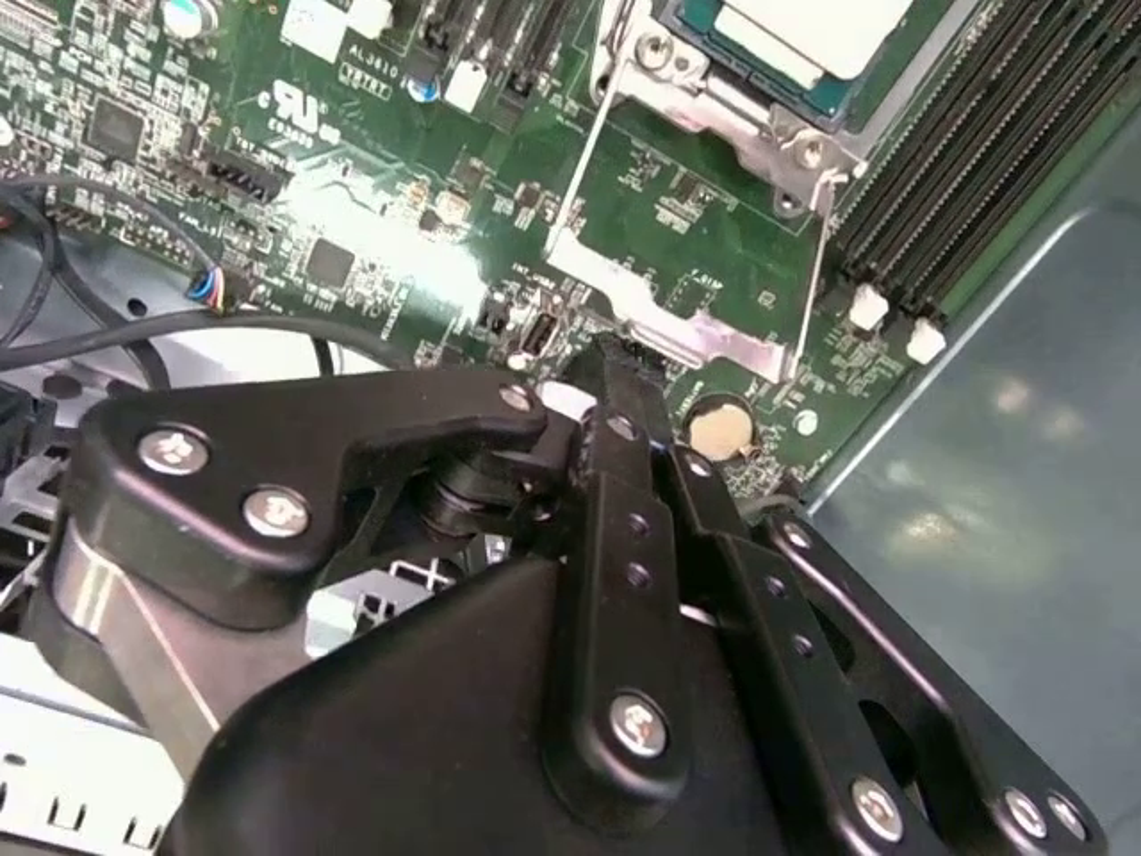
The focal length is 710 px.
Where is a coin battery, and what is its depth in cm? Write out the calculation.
Pixel: (717, 430)
Endpoints: (685, 429), (755, 429)
Size in the image = 755 - 685 = 70 px
Actual size ~ 2.1 cm
Distance from the camera = focal length * actual size / size in the image = 710 * 2.1 / 70 = 21.3 cm
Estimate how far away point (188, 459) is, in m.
0.069
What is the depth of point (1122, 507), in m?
0.190
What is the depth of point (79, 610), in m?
0.070
